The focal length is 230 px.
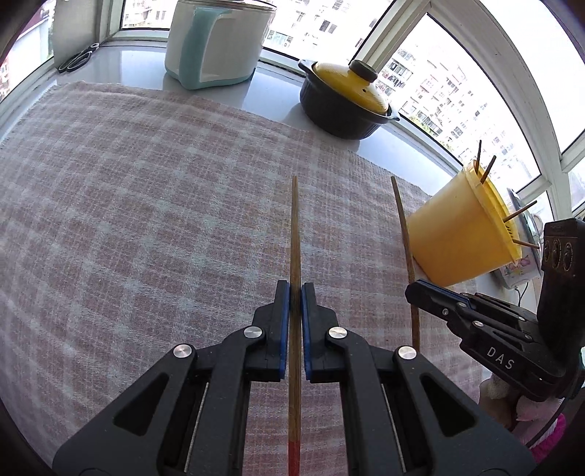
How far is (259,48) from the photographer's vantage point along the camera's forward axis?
0.28 m

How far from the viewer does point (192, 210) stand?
0.634ft

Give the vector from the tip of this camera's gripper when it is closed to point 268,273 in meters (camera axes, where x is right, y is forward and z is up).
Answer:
(-0.022, 0.066, -0.002)

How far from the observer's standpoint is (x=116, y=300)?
132mm

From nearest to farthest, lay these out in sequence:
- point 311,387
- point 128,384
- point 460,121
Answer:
point 128,384, point 311,387, point 460,121

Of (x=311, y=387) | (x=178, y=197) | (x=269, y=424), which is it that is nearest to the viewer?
(x=269, y=424)

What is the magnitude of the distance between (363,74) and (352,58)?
0.19 m

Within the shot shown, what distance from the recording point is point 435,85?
40.0 centimetres

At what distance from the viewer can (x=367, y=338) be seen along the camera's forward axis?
20.4 centimetres

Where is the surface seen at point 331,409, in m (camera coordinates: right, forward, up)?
(0.035, 0.156, -0.162)

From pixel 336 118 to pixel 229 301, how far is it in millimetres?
291

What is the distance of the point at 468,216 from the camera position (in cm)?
19.6

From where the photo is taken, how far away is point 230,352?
2.64 inches

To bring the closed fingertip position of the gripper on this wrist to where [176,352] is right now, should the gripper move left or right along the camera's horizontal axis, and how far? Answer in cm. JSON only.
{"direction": "left", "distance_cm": 4.2}

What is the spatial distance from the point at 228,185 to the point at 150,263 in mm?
109

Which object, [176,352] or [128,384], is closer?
[176,352]

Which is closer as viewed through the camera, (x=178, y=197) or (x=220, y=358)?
(x=220, y=358)

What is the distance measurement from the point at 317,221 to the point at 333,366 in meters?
0.19

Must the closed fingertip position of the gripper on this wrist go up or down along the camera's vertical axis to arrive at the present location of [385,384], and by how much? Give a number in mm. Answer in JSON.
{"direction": "down", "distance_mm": 21}

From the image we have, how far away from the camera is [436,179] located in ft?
1.52

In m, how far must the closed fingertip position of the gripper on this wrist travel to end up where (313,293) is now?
0.03

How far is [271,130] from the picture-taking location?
0.29 metres

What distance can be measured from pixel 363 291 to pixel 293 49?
1.682 ft

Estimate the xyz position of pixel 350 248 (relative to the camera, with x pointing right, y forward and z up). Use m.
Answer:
(0.063, 0.246, -0.019)

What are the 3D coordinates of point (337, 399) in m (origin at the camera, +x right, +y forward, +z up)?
(0.040, 0.163, -0.154)

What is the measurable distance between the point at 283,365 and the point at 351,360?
0.02 m
